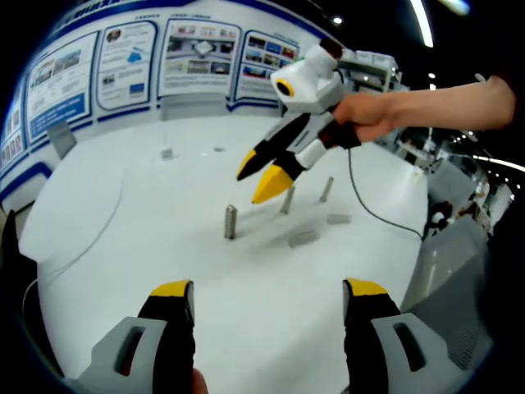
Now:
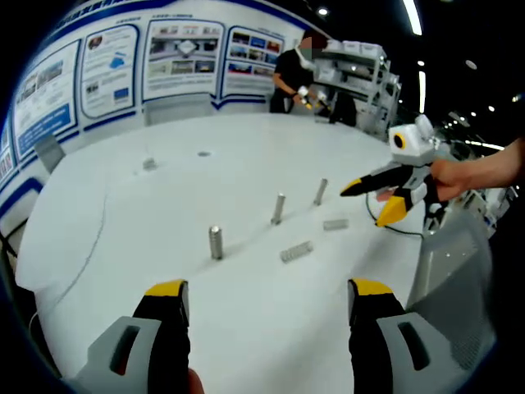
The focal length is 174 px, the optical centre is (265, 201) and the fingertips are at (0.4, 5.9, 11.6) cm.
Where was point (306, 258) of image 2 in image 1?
[312, 245]
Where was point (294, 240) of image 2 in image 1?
[300, 229]
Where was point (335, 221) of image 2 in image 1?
[339, 215]
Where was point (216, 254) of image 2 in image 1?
[229, 233]
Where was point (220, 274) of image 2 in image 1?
[231, 253]
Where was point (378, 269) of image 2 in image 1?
[378, 265]
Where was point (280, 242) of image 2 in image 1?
[288, 229]
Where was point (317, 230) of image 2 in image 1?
[322, 222]
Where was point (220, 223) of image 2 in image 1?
[235, 204]
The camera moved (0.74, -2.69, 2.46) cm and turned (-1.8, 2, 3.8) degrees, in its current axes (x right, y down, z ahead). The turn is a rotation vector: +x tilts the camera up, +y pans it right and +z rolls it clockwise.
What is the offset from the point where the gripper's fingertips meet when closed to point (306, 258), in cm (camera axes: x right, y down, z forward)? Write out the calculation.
Match in image 1: (312, 245)
Lens distortion: small
Without the rotation = (312, 245) rotated by (1.8, -2, -3.8) degrees = (308, 236)
Shift in y = 236 - 258 = -22 px
Pixels from centre = 236 - 201 = 35 px
Depth = (focal length × move down - pixels from centre × move ahead) / shift = (174 × (-2.69) - 35 × 2.46) / (-22) = (-468.06 - 86.1) / (-22) = -554.16 / (-22) = 25.2 cm
Right of the camera ≈ 6.3 cm
Down from the camera ≈ 8.8 cm
Offset = (right, down, depth) - fingertips = (6.3, 8.8, 25.2) - (0.4, 5.9, 11.6) = (5.9, 2.9, 13.6) cm
Between the fingers? no
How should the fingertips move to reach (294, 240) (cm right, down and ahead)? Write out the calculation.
Match in image 1: (300, 229)
Lens distortion: small
Without the rotation = (300, 229) rotated by (1.8, -2, -3.8) degrees = (295, 221)
Shift in y = 221 - 240 = -19 px
Pixels from centre = 221 - 201 = 20 px
Depth = (focal length × move down - pixels from centre × move ahead) / shift = (174 × (-2.69) - 20 × 2.46) / (-19) = (-468.06 - 49.2) / (-19) = -517.26 / (-19) = 27.2 cm
Right of the camera ≈ 4.6 cm
Down from the camera ≈ 6.4 cm
Offset = (right, down, depth) - fingertips = (4.6, 6.4, 27.2) - (0.4, 5.9, 11.6) = (4.2, 0.5, 15.6) cm
Between the fingers? no
